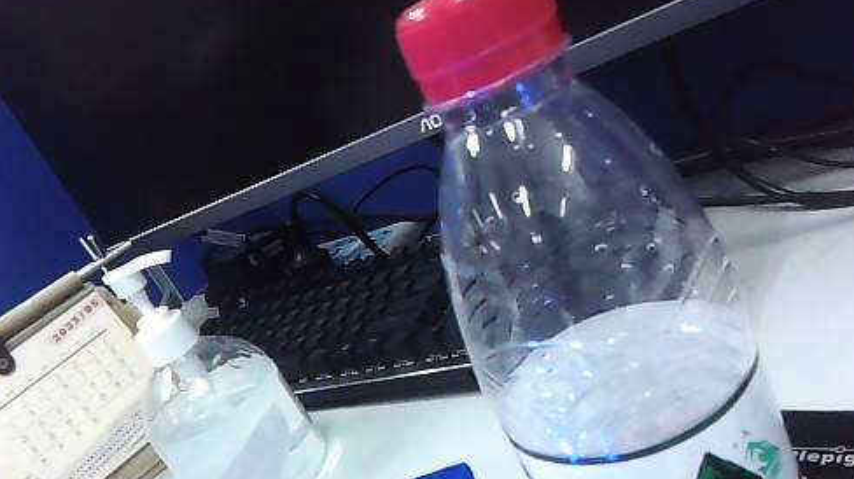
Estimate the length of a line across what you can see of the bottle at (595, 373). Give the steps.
True size ≈ 5.7 cm
Endpoints: (493, 409), (746, 322)
Size in the image = √((746 − 493)² + (409 − 322)²) = 268 px
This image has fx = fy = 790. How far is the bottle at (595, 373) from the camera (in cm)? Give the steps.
Depth = focal length × true size ÷ size in the image = 790 × 5.7 ÷ 268 = 16.8 cm
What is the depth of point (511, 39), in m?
0.156
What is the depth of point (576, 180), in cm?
16.0
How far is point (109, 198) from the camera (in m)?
0.621
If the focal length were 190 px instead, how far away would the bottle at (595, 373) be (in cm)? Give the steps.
Depth = focal length × true size ÷ size in the image = 190 × 5.7 ÷ 268 = 4.0 cm
